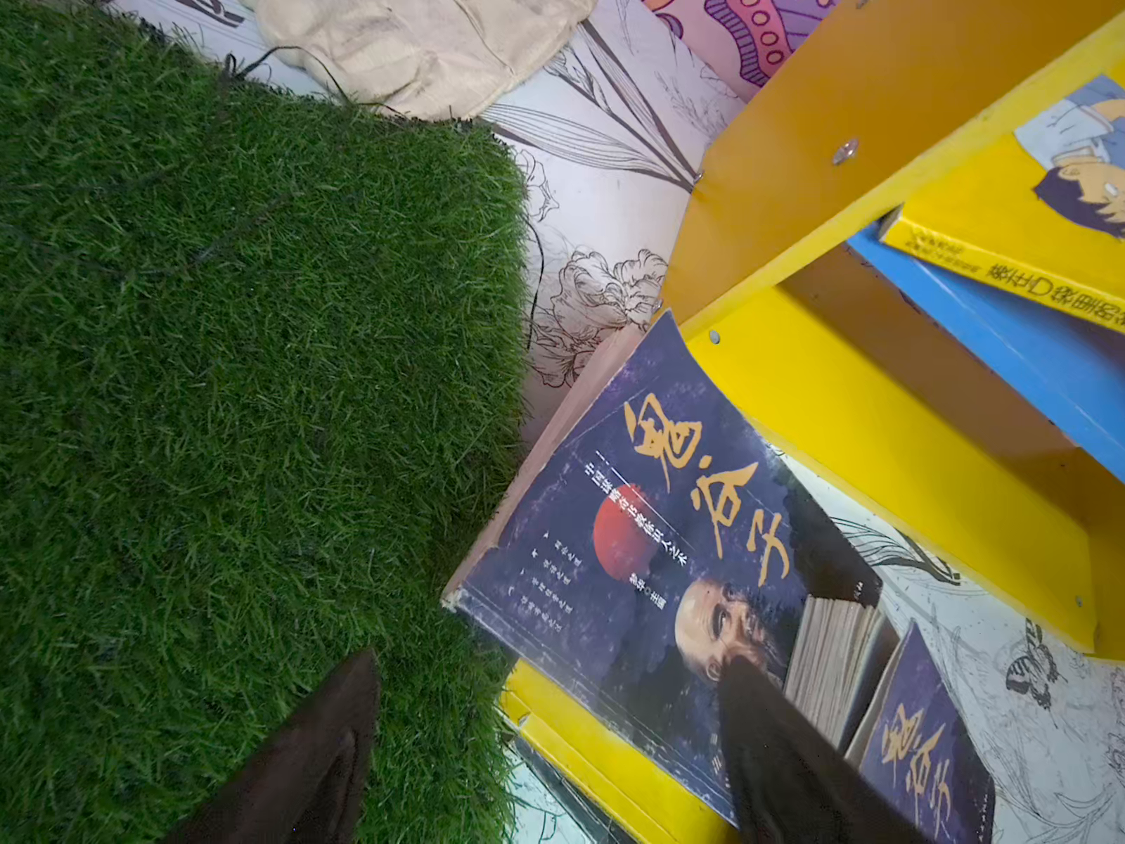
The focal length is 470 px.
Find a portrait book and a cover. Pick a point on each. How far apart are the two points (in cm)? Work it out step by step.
Portrait book: pixel (1095, 215), depth ~ 19.8 cm
Cover: pixel (659, 560), depth ~ 21.4 cm
Gap across the image ~ 22.8 cm
Depth gap = 21.4 - 19.8 = 1.6 cm
Total distance = sqrt(gap across the image**2 + depth gap**2) = sqrt(22.8**2 + 1.6**2) = 22.9 cm
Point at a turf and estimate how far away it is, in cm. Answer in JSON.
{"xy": [209, 271], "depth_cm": 19.6}
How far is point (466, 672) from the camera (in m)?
0.185
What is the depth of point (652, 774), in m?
0.206
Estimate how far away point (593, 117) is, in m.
0.348
